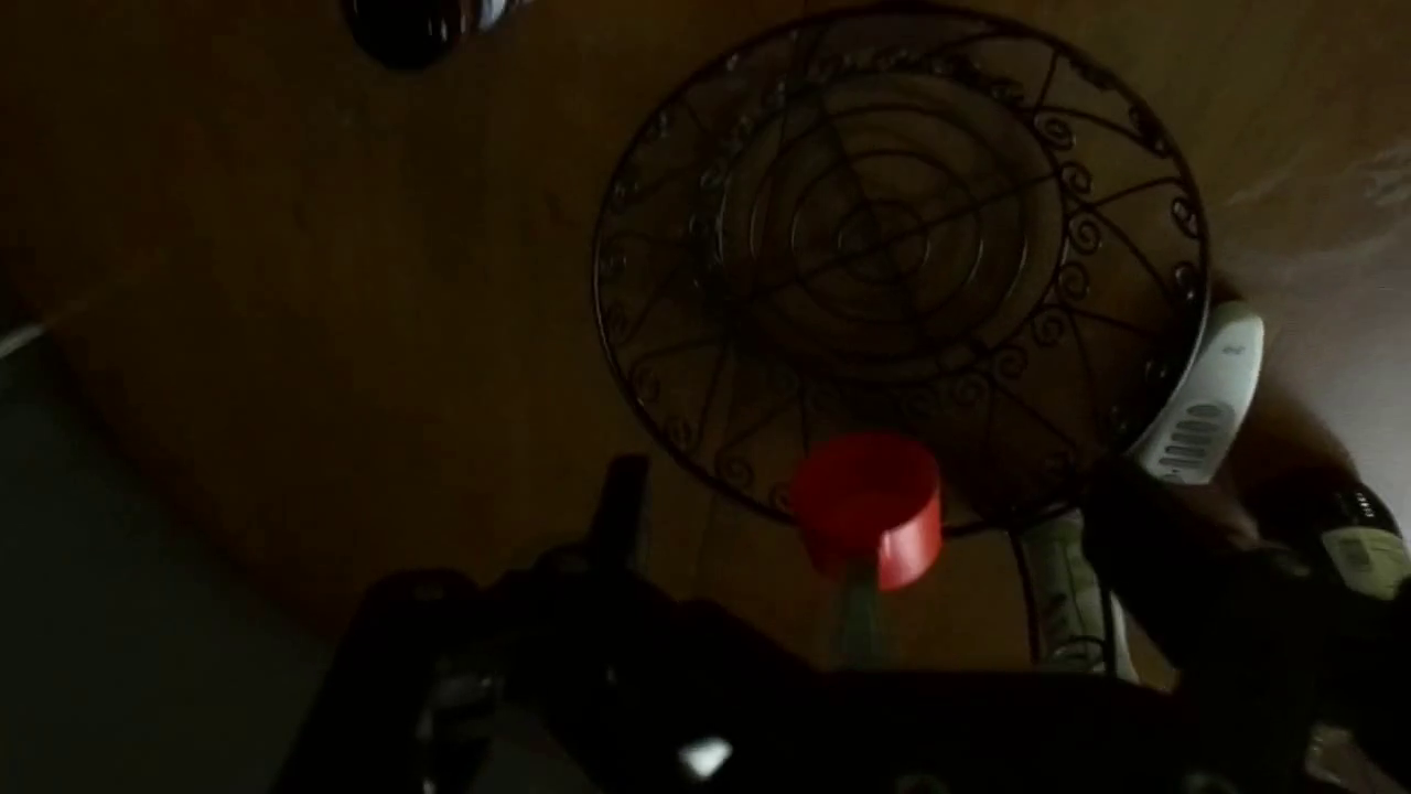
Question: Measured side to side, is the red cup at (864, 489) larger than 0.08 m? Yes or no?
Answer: no

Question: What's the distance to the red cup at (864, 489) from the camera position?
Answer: Depth: 285 mm.

